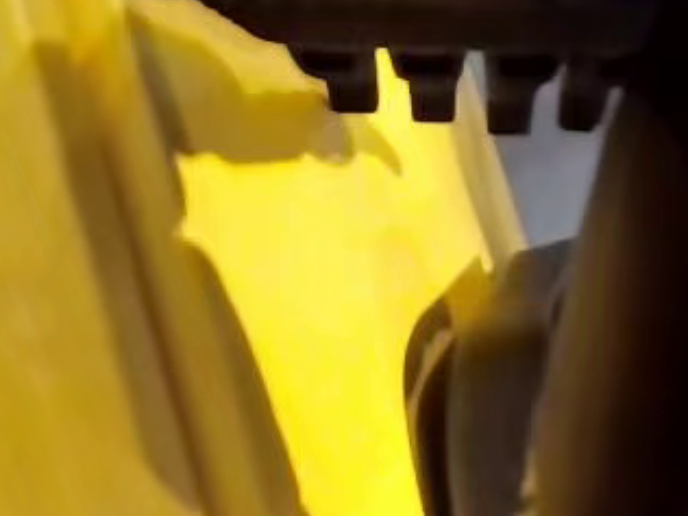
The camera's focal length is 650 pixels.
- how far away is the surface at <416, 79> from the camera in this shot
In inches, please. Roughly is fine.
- roughly 4 in
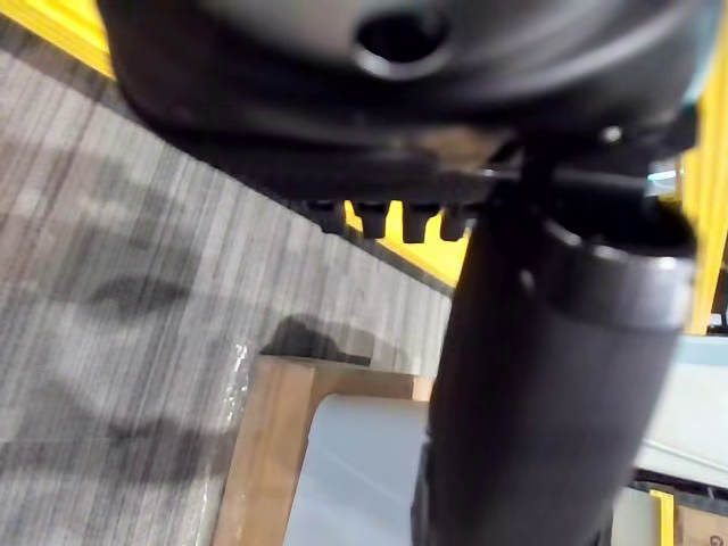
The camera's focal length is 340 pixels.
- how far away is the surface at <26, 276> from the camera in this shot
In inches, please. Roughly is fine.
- roughly 19 in
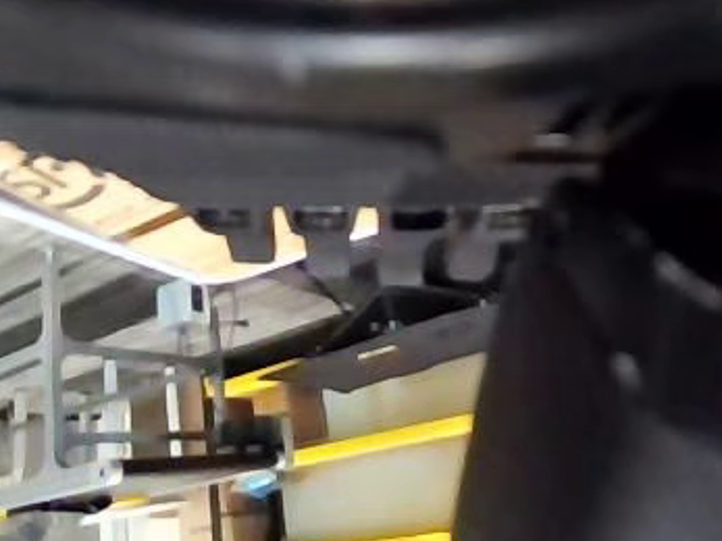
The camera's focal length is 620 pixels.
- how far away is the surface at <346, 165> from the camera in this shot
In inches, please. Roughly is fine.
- roughly 3 in
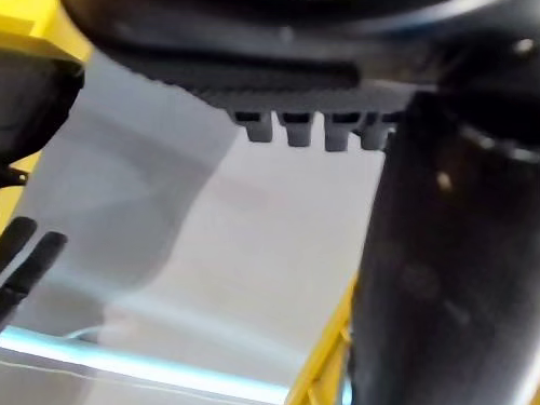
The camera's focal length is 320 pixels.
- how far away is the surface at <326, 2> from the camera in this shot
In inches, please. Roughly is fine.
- roughly 2 in
